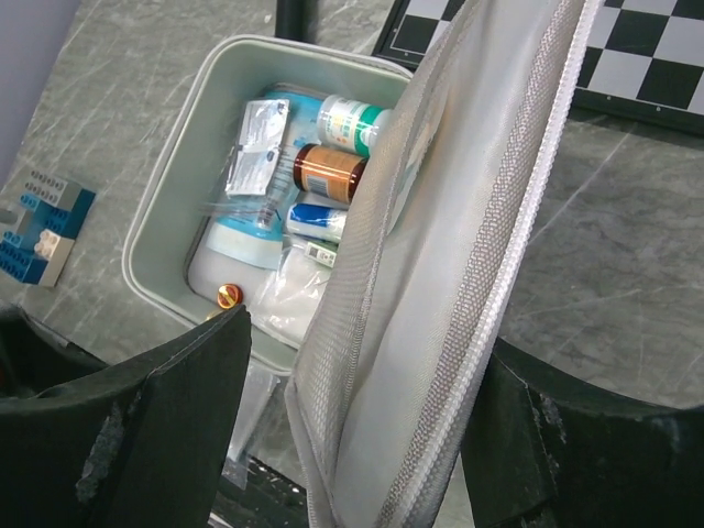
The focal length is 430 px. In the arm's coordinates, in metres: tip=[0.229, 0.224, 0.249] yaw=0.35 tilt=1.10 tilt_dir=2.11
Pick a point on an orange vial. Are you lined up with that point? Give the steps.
Orange vial: at (326, 171)
Spot straight below the gripper: (455, 333)
Gap right in the picture ≈ -0.096 m
Gap up in the picture ≈ 0.137 m
Picture right, in the arm's axes = (cos(yaw), sin(yaw)) = (cos(0.35), sin(0.35)) = (0.939, 0.343)
Picture up, in the arm's axes = (-sin(yaw), cos(yaw)) = (-0.343, 0.939)
Move = gap right × picture right + gap up × picture up = -0.096 × (0.939, 0.343) + 0.137 × (-0.343, 0.939) = (-0.137, 0.096) m
Target = tip + move = (0.229, 0.224) + (-0.137, 0.096) = (0.092, 0.320) m
Length of the move = √((-0.137)² + 0.096²) = 0.167 m
Lined up (within 0.02 m)? 0.167 ≥ 0.02, so no
